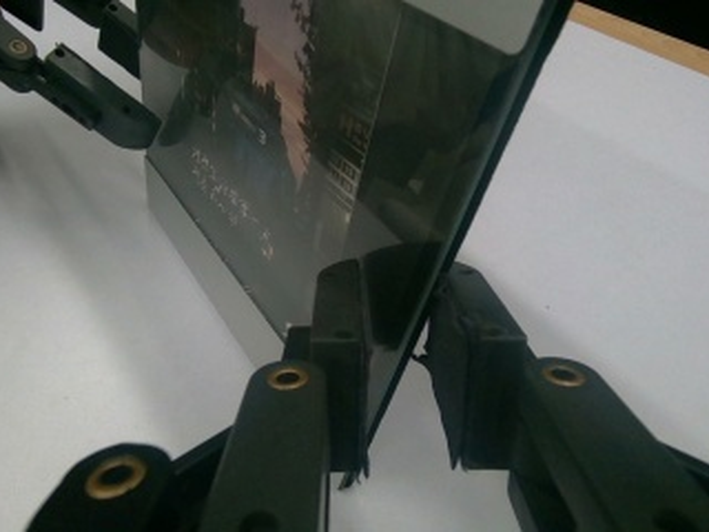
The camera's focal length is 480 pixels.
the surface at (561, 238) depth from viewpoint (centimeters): 22.0
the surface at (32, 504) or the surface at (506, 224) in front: surface at (32, 504)
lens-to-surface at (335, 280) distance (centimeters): 9.1
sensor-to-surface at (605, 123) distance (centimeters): 28.4
